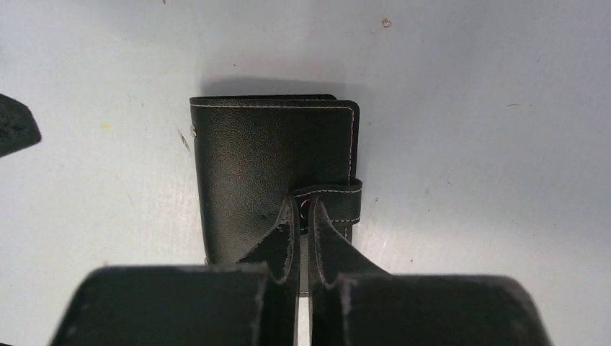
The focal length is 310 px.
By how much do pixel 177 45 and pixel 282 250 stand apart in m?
0.119

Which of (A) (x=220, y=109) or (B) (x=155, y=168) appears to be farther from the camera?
(B) (x=155, y=168)

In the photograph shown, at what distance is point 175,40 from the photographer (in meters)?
0.150

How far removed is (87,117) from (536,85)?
0.746 ft

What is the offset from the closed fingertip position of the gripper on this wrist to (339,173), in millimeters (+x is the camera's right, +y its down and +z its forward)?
(16, -17, 1)

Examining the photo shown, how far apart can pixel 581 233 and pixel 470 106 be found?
3.81 inches

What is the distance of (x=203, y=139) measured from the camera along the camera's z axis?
149 millimetres

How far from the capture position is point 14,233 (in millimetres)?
184

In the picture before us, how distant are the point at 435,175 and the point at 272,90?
9.5 centimetres

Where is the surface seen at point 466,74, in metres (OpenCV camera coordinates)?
(0.076, -0.047, 0.148)

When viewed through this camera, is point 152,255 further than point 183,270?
Yes

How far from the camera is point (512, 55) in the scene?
0.145 meters

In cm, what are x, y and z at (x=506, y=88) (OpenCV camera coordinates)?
(9.6, -4.1, 14.9)

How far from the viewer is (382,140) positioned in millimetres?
158

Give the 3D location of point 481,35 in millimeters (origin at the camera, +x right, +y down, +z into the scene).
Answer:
(81, -64, 143)

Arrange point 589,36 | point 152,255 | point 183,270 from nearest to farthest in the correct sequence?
point 183,270 → point 589,36 → point 152,255

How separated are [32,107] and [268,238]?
0.158 m

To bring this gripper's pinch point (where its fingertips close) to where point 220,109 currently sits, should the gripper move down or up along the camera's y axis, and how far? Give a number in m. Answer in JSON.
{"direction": "up", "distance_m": 0.046}

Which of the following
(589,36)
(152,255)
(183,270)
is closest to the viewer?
(183,270)

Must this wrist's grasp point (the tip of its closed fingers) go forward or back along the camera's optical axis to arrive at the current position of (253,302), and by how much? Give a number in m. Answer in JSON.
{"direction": "back", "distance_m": 0.118}

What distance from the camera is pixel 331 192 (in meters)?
0.150

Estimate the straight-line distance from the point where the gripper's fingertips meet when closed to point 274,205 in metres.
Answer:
0.017

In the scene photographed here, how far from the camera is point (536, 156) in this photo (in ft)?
0.516

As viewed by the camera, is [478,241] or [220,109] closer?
[220,109]

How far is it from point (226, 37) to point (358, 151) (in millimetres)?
85

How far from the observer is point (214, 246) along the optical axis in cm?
16.8

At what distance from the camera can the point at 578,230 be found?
6.57 inches
